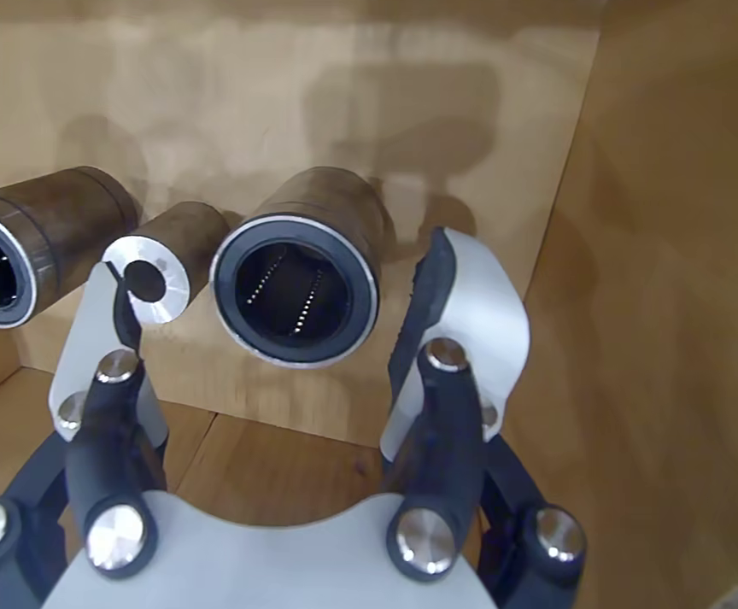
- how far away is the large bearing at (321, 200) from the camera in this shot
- about 12.0 cm
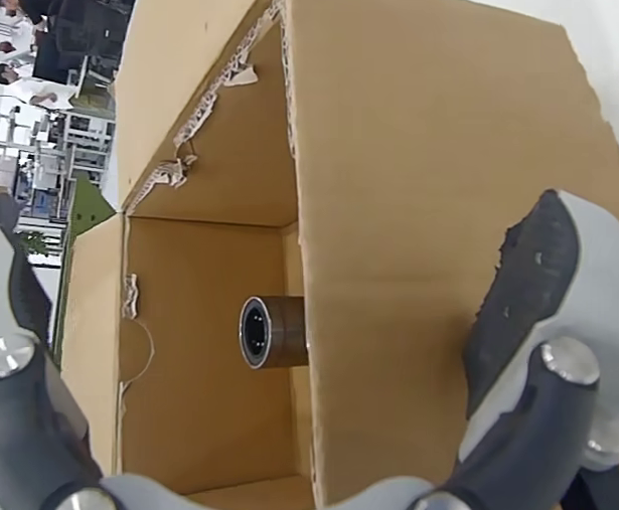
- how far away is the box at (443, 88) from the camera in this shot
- about 15.1 cm
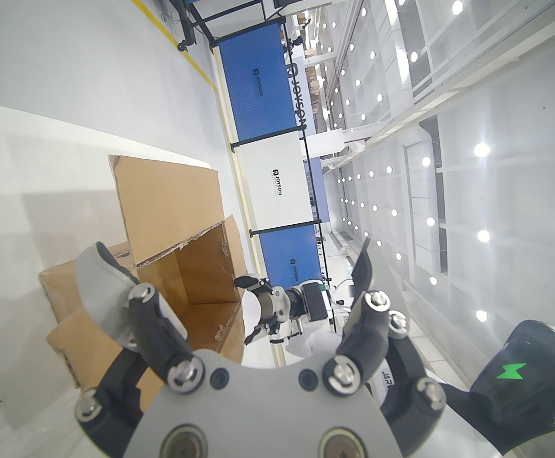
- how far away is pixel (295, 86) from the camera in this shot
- about 284.2 cm
